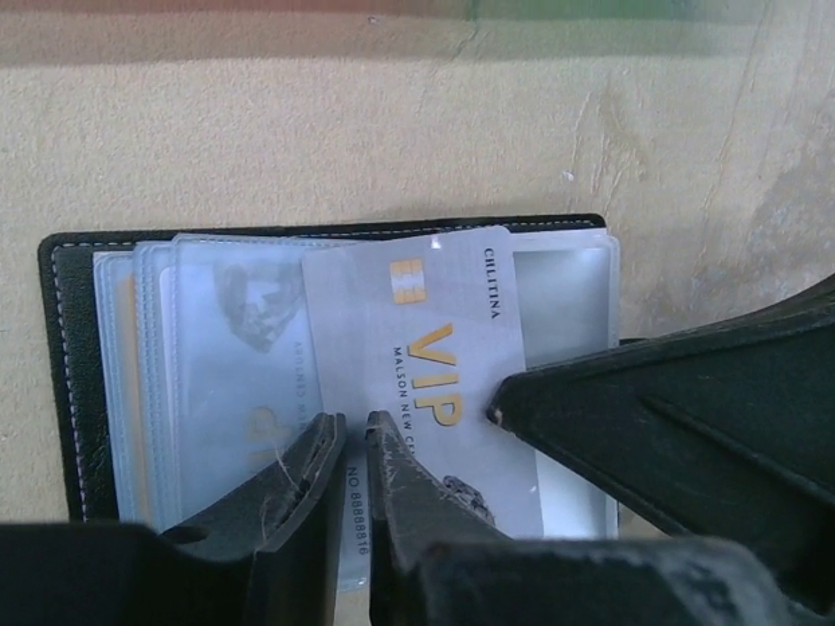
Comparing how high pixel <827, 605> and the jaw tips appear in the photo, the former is lower.
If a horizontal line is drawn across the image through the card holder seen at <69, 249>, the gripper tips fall below it.
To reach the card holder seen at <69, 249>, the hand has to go left.
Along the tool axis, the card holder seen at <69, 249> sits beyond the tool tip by 1 in.
